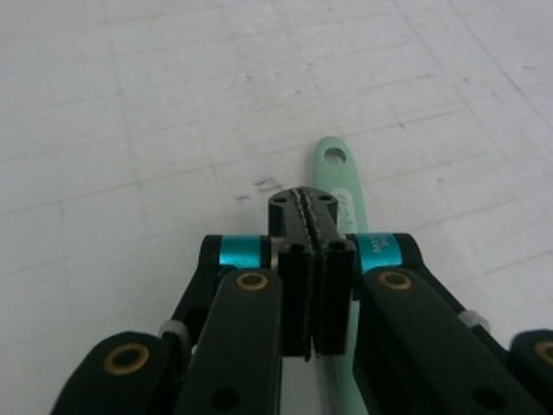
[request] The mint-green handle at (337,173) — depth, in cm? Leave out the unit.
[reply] 12.4
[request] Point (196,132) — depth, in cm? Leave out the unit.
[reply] 12.9
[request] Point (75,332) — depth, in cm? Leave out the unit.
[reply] 9.6
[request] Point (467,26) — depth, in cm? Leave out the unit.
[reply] 17.0
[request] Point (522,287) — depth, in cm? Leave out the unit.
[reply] 11.4
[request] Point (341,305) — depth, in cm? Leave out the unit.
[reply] 7.9
